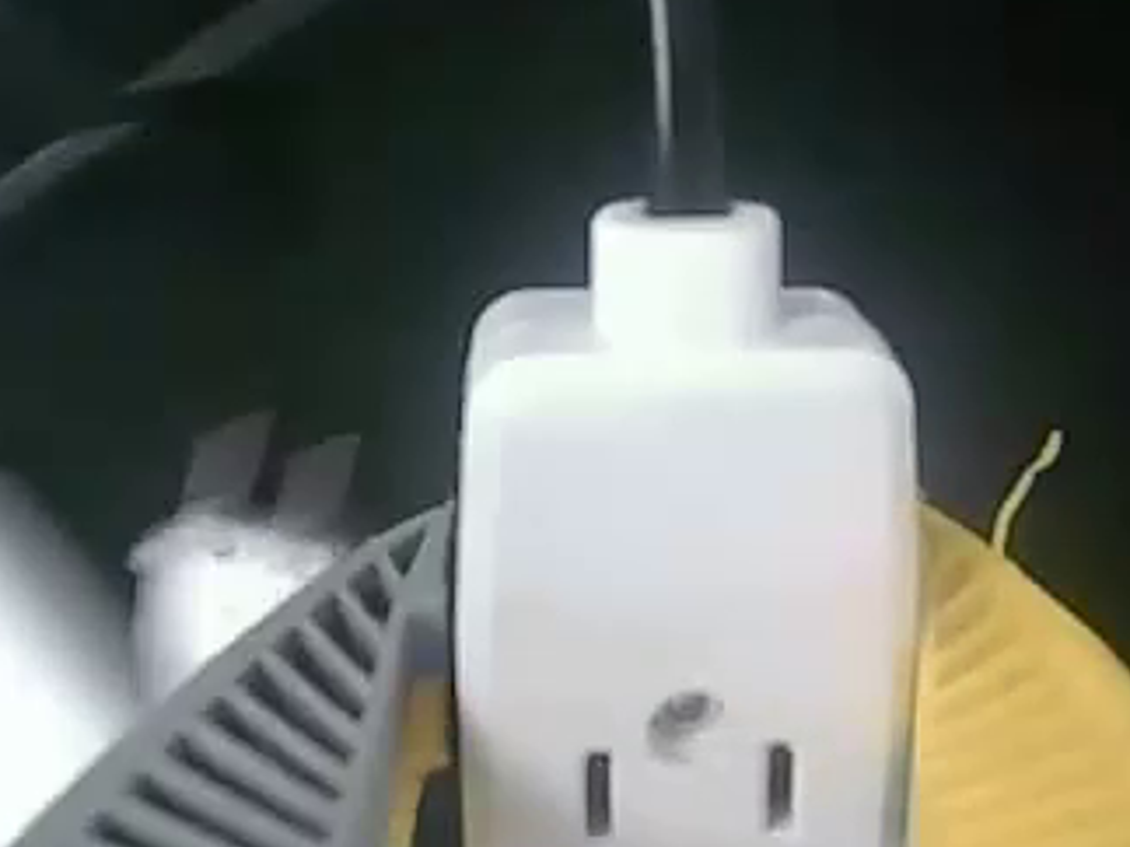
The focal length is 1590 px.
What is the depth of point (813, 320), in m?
0.120
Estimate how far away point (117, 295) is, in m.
0.232
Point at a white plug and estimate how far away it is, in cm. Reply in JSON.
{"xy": [690, 467], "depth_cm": 11.2}
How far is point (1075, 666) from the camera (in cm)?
11.0
